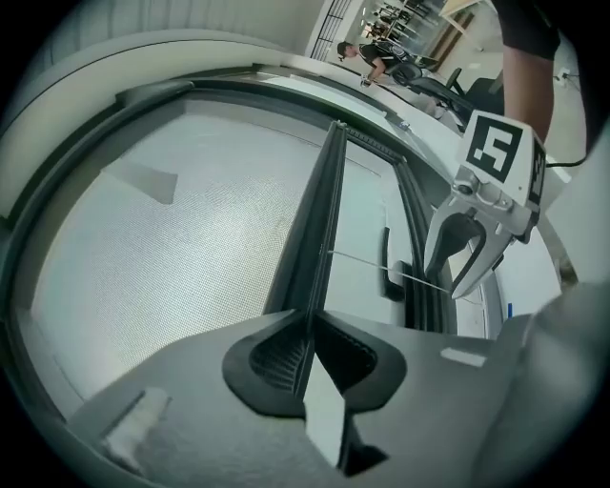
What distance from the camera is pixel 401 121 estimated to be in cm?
118.7

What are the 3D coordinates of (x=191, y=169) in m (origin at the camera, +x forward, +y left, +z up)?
(0.213, 0.221, 0.133)

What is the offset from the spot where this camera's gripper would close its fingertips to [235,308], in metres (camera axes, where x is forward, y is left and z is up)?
(0.038, 0.091, -0.028)

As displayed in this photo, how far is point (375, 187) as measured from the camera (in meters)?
0.36

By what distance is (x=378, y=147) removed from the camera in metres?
0.35

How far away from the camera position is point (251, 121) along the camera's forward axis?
34.6cm

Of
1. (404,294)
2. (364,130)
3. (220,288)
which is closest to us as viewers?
(220,288)

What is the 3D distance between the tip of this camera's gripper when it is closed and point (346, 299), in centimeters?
10.1

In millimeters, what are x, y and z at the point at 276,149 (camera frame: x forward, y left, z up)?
(312, 73, 218)

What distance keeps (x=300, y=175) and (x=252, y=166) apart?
0.332 feet

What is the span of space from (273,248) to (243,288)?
0.07m

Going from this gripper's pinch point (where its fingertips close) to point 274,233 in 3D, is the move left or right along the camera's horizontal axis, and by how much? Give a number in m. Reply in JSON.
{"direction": "left", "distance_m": 0.056}

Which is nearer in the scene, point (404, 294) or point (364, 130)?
point (404, 294)

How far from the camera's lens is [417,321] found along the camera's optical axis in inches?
6.25

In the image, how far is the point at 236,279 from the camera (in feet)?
0.53

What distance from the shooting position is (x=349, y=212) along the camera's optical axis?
27.9 cm

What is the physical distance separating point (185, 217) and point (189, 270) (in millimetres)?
81

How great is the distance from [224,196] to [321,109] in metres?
0.36

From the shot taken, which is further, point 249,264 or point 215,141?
point 215,141

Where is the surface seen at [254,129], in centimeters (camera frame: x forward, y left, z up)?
(33.8, 14.9, 31.3)

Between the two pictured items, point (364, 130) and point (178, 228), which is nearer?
point (178, 228)

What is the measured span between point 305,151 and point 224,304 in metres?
0.38

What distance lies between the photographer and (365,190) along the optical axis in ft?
1.11

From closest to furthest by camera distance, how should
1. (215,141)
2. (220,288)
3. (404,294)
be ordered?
(220,288) → (404,294) → (215,141)

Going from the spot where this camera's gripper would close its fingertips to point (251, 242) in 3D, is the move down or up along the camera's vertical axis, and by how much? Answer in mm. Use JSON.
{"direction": "up", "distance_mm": 48}

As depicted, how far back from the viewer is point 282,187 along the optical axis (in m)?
0.26

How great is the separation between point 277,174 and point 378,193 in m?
0.26
